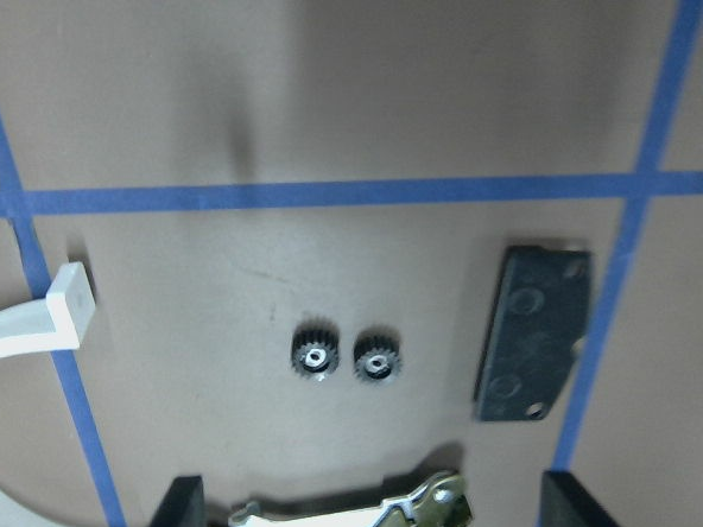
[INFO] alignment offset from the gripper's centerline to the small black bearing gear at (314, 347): Left: 18 millimeters; up: 22 millimeters.
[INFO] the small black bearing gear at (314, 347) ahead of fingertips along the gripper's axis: 83 millimeters.
